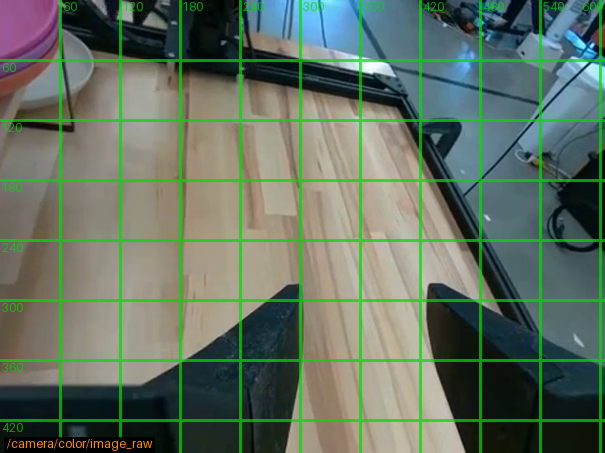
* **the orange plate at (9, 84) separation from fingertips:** 12.0 in
